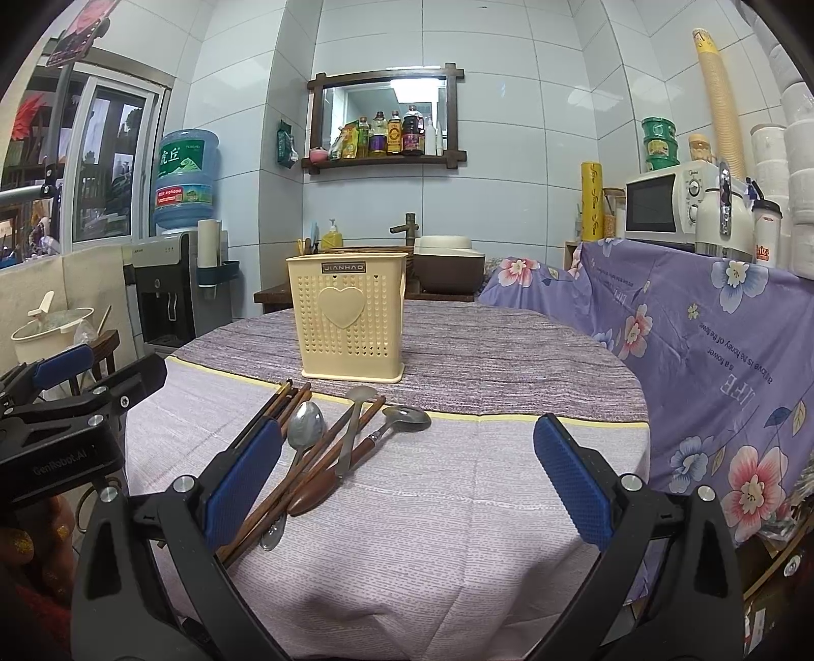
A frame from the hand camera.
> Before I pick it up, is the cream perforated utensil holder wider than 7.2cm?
Yes
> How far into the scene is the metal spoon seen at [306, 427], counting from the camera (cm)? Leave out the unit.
25.6
